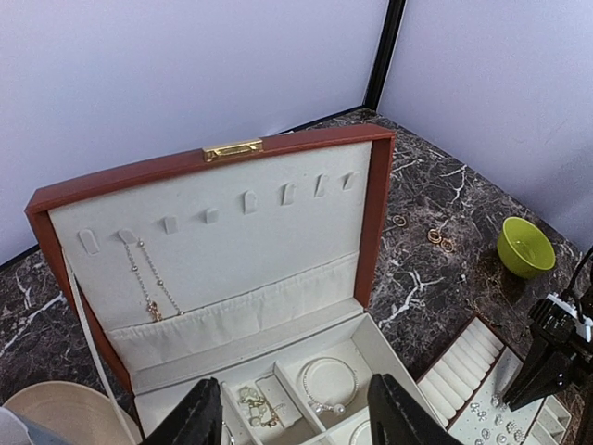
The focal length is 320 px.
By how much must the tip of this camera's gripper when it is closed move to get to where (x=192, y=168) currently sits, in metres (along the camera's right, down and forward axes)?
(-0.053, -0.083, 0.066)

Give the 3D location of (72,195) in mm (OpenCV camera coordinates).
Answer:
(-111, -15, 137)

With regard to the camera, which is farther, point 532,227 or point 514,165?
point 514,165

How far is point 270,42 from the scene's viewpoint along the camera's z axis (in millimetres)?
488

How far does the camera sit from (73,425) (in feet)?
0.705

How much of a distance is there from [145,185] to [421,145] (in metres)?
0.658

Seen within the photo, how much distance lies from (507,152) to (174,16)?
731 mm

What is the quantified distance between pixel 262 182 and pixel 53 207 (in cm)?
12.4

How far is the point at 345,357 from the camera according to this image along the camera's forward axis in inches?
12.25

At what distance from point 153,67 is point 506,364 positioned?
0.591 meters

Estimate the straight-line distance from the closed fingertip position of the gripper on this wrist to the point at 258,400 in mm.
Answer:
211

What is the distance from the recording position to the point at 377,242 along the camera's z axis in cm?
26.0

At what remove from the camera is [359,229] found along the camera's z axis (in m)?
0.261

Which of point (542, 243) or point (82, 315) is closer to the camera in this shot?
point (82, 315)

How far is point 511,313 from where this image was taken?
0.370 m

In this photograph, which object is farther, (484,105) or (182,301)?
(484,105)

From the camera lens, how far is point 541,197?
0.588 m

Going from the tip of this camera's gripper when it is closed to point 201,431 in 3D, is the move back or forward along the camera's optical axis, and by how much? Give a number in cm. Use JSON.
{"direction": "back", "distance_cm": 1.9}

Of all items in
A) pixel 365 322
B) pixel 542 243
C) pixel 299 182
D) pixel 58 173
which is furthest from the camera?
pixel 542 243

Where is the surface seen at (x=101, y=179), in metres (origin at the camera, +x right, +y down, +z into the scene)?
(-0.099, -0.024, 0.148)

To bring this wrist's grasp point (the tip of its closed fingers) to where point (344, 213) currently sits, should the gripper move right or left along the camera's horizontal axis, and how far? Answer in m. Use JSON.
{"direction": "right", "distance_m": 0.041}

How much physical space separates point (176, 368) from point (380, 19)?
2.650ft

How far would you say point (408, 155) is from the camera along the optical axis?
0.626 metres

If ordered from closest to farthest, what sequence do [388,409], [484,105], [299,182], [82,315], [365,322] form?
[388,409] < [82,315] < [299,182] < [365,322] < [484,105]

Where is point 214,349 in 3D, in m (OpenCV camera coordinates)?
(-0.062, 0.105, 0.247)

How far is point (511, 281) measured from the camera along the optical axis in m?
0.414

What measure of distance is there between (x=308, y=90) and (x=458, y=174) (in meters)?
0.368
